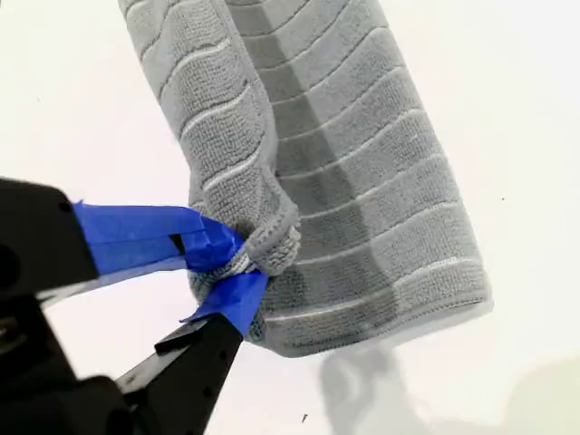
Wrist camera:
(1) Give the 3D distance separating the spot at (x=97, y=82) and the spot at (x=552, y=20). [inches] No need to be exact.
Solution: 11 in
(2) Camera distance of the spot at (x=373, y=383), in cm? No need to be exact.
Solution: 20 cm
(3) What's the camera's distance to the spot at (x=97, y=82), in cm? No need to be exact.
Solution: 29 cm
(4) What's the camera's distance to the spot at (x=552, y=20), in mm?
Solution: 177 mm
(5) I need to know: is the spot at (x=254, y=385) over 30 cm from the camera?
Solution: no
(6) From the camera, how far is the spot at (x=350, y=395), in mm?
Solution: 204 mm
